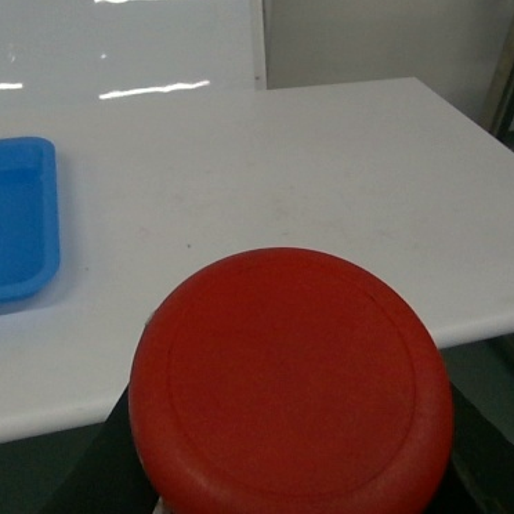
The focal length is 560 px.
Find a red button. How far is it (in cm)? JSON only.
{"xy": [293, 382], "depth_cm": 6.7}
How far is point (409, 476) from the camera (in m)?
0.061
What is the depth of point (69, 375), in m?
0.426
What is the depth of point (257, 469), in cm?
6.1
